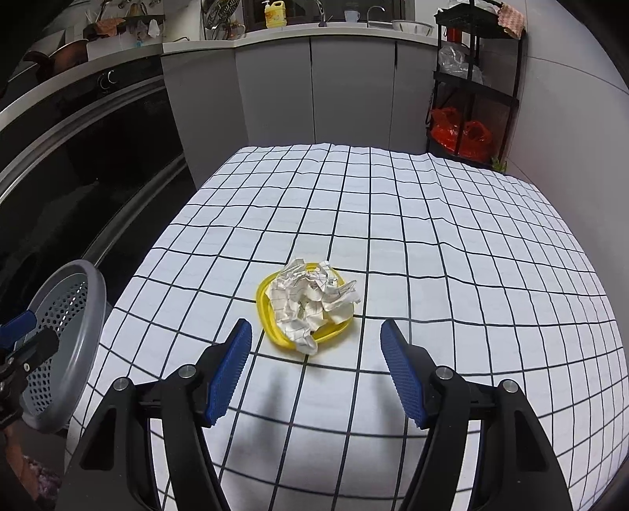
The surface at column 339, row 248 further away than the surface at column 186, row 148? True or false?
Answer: false
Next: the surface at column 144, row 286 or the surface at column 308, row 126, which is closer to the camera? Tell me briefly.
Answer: The surface at column 144, row 286, I think.
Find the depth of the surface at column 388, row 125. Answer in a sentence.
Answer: I'd estimate 93.5 cm.
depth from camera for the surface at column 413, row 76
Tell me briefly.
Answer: Roughly 72.1 cm from the viewpoint.
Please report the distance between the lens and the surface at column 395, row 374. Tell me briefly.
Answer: 9.2 cm, roughly.
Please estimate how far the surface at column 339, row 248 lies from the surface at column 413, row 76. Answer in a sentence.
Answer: They're about 100.4 cm apart.
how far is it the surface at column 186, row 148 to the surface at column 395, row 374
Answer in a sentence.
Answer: I get 87.3 cm.
